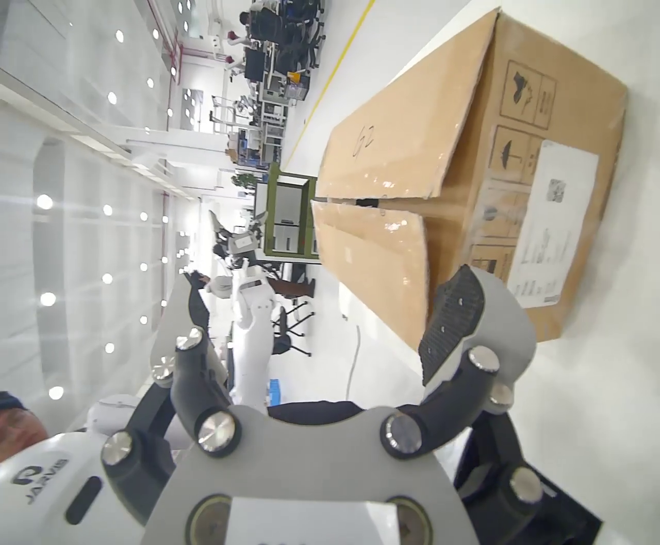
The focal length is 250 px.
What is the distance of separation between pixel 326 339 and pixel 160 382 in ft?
8.61

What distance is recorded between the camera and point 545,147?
158 millimetres

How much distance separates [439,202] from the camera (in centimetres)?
18.3

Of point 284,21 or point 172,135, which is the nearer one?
point 284,21

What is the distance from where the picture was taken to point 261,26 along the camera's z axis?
135.51 inches

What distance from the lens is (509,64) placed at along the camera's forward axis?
136 millimetres

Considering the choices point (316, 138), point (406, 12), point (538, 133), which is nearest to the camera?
point (538, 133)

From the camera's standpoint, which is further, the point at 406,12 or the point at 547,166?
the point at 406,12

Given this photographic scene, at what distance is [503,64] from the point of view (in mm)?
136

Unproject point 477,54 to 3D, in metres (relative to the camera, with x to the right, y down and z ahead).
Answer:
(0.097, -0.125, 0.135)

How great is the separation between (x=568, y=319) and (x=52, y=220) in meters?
6.24

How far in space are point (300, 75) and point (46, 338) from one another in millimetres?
6256

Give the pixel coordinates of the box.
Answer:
(464, 155)

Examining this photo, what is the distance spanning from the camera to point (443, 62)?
6.38 inches

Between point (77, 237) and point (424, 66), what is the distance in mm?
6408

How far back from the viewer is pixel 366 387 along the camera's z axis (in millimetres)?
1673

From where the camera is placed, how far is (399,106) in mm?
208

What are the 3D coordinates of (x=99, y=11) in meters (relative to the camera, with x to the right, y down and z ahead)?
(-3.827, -4.440, 3.781)
